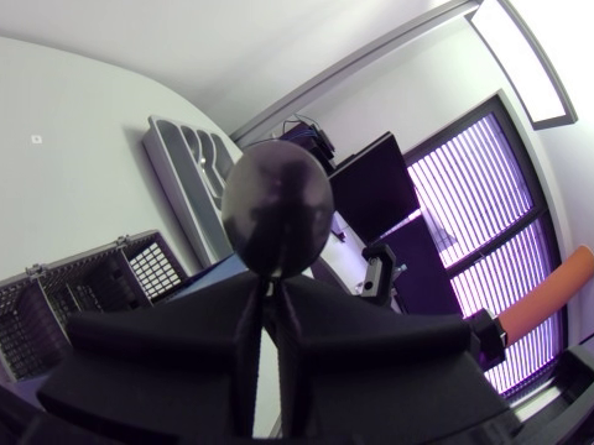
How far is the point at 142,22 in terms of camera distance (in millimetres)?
466

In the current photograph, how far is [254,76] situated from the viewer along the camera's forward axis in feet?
3.380

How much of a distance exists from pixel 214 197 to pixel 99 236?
31.7 cm

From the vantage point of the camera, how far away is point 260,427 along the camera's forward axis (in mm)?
398

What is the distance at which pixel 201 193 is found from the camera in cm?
55.8

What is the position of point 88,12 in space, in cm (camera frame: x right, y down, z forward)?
(-41.9, -42.8, 33.0)

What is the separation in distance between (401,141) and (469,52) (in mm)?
1086

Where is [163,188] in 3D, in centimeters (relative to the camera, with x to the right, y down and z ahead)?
(-25.9, -6.4, 50.2)

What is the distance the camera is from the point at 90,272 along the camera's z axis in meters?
0.235

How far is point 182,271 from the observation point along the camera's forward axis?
29.1cm

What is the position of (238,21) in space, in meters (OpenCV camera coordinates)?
(-0.162, -0.596, 0.665)

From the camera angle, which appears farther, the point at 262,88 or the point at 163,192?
the point at 262,88

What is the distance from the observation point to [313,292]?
0.234ft

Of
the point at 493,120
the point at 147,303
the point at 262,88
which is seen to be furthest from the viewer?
the point at 493,120

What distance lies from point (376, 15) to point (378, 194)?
36.54 inches

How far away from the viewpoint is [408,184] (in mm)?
1499

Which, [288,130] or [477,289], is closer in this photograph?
[288,130]

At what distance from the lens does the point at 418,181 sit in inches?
87.75

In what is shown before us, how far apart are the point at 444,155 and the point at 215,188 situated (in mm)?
2130

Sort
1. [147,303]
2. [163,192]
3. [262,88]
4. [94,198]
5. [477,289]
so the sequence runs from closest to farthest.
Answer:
1. [147,303]
2. [94,198]
3. [163,192]
4. [262,88]
5. [477,289]

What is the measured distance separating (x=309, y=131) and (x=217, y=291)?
1445 mm

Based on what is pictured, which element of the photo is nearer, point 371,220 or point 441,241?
point 371,220

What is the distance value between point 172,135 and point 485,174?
8.232 ft
